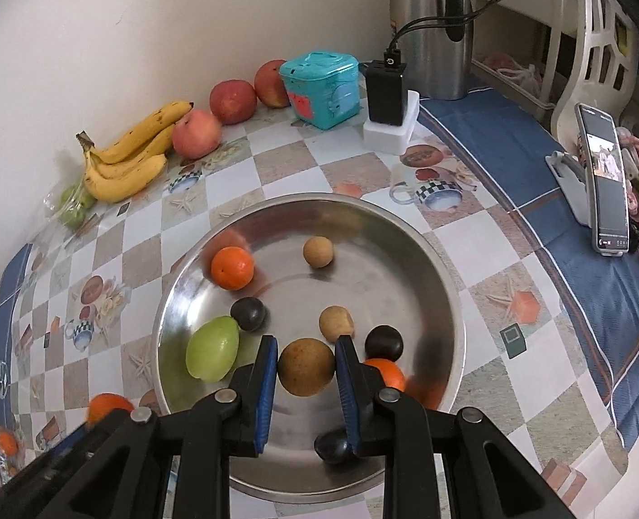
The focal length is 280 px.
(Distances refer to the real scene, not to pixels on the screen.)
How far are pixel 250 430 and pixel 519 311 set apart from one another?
0.720 feet

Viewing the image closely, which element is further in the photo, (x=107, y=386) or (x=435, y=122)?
(x=435, y=122)

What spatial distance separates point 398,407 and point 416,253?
0.142 metres

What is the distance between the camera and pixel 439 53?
0.289m

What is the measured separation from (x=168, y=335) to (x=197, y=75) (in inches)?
16.35

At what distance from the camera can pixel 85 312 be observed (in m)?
0.258

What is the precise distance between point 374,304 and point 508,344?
0.117 m

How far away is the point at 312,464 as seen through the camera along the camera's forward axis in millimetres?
152

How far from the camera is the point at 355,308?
0.694ft

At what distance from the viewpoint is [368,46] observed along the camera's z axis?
39.8 centimetres

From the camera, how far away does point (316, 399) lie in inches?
7.18

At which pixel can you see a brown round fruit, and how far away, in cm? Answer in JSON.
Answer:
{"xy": [307, 367], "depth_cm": 11.0}

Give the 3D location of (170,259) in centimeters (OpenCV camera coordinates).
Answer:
(-16.1, -0.2, 26.9)

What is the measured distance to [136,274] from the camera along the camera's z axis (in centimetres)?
26.9

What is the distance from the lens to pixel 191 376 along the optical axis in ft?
0.637

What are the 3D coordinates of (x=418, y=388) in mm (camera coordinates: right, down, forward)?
(69, 87, 166)

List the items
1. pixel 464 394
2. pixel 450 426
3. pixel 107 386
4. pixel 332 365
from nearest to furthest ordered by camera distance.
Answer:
pixel 450 426 → pixel 332 365 → pixel 464 394 → pixel 107 386

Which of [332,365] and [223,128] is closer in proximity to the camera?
[332,365]
